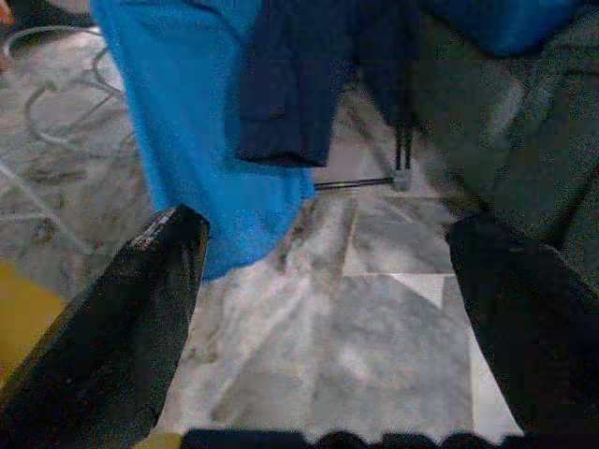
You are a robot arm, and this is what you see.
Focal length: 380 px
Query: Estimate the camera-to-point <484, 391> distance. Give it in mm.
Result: roughly 724 mm
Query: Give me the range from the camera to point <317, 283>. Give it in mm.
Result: roughly 910 mm
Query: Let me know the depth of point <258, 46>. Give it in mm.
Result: roughly 476 mm
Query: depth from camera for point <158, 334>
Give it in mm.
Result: roughly 72 mm
